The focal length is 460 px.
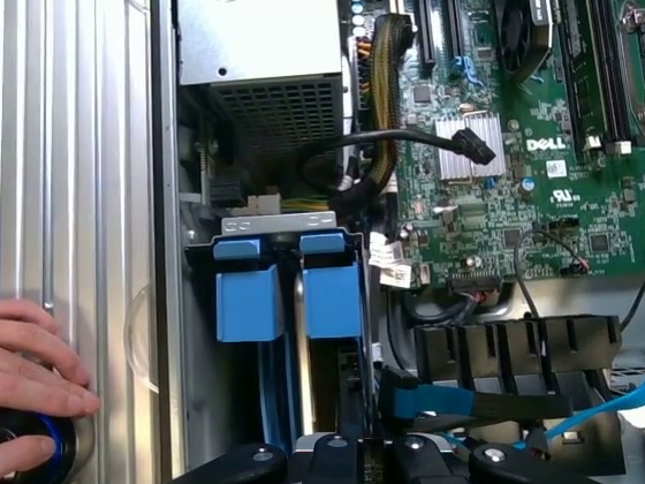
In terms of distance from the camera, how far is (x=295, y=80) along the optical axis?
17.6 cm

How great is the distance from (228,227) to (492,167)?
0.20 metres

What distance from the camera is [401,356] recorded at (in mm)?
312

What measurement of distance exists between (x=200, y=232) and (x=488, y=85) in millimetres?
242

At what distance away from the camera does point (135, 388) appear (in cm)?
33.6

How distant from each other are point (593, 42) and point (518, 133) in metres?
0.07

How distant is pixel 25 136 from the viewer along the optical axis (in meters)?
0.36

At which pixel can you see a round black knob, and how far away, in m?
(67, 448), 0.308 m

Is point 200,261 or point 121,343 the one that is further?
point 121,343

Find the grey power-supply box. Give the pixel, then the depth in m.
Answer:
[266, 36], 0.176 m

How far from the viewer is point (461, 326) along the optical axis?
0.769ft

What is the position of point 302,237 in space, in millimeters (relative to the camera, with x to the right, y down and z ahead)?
(-8, -2, 174)

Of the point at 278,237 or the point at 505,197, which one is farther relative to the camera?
the point at 505,197

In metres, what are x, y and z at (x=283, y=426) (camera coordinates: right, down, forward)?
(-0.016, 0.079, 0.194)

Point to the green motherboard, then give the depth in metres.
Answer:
[563,151], 0.314 metres

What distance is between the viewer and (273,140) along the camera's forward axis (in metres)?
0.24

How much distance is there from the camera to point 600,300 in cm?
31.6

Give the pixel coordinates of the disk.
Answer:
[333,299]

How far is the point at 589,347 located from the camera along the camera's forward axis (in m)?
0.23

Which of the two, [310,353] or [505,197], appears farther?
[505,197]

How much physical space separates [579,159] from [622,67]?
0.243ft
